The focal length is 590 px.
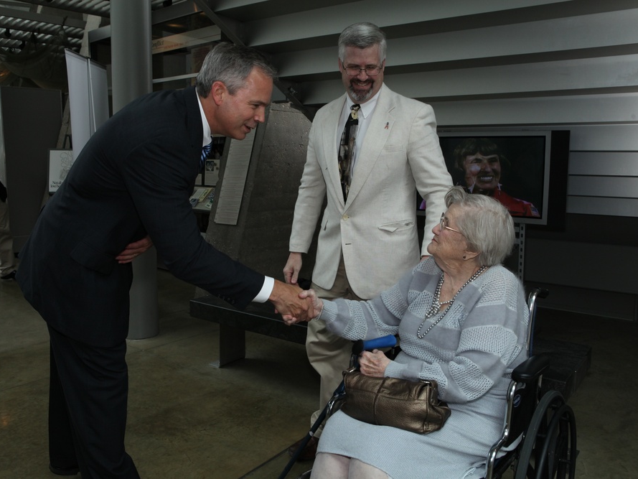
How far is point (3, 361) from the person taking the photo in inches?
154

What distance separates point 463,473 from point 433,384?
25 centimetres

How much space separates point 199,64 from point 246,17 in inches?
105

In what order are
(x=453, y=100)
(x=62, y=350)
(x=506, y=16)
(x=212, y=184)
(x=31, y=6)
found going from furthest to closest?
(x=31, y=6), (x=212, y=184), (x=453, y=100), (x=506, y=16), (x=62, y=350)

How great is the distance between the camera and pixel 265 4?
151 inches

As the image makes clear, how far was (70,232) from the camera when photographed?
190cm

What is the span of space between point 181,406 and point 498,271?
2075mm

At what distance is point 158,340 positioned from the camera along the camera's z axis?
4.37 meters

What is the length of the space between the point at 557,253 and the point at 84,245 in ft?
13.9

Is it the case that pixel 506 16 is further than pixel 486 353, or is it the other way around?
pixel 506 16

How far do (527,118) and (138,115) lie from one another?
9.62ft

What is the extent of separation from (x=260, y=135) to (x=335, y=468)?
10.5ft

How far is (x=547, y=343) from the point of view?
3034mm

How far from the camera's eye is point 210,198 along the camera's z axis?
21.0ft

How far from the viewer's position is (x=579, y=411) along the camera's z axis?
3260 millimetres

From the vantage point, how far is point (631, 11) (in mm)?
3081

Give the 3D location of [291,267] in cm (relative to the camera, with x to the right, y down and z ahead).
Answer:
(-12, 12, 256)

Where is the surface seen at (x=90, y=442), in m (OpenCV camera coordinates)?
(-0.81, 0.71, 2.08)

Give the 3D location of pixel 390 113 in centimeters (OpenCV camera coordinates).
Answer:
(29, -51, 240)

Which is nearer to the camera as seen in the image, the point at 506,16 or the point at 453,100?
the point at 506,16

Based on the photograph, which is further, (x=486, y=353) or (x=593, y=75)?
(x=593, y=75)

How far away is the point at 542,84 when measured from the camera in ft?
11.9

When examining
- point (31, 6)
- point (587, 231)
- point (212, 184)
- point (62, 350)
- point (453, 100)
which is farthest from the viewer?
point (31, 6)
